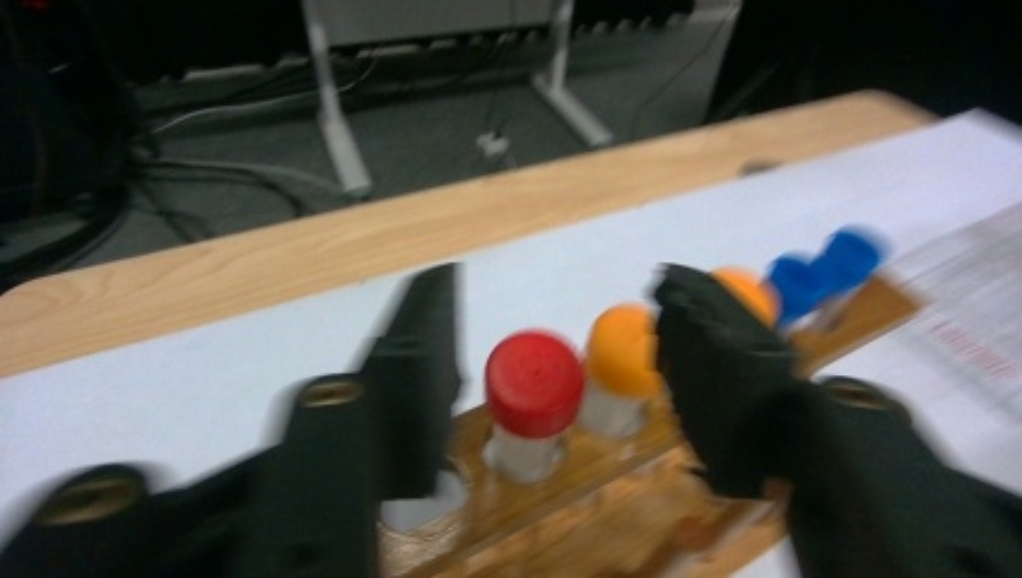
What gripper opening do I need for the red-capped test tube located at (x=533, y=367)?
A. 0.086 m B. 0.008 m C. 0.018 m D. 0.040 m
C.
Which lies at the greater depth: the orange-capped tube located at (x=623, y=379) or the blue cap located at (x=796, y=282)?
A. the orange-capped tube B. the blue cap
B.
